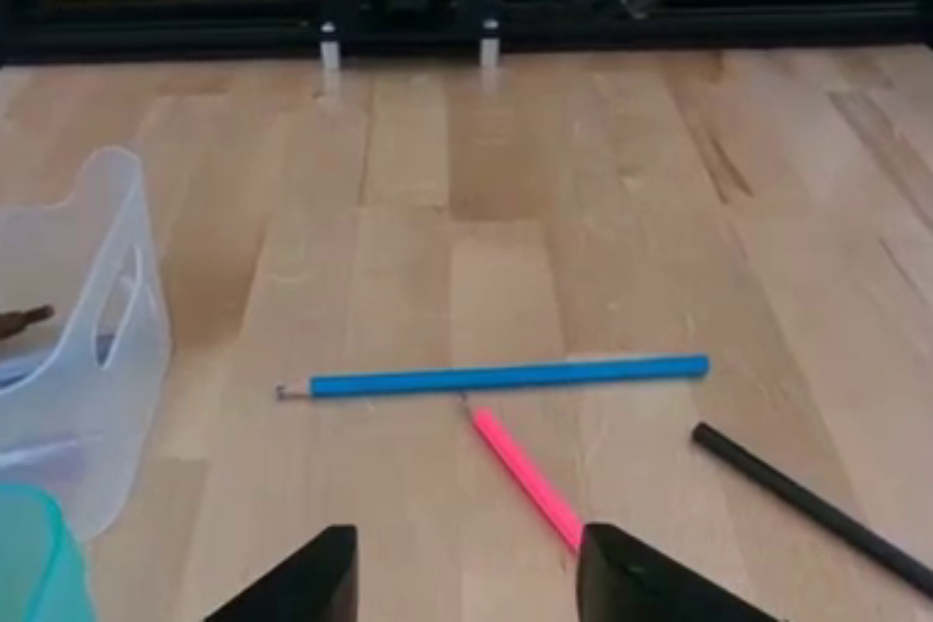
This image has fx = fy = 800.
In the camera view, which side of the blue pen at (669, 366), right or left, faces toward the gripper?
A: left
B: right
A: left
Is 'go right' good advice for getting the gripper to the blue pen at (669, 366), judging by the camera view?
A: no
B: yes
B: yes
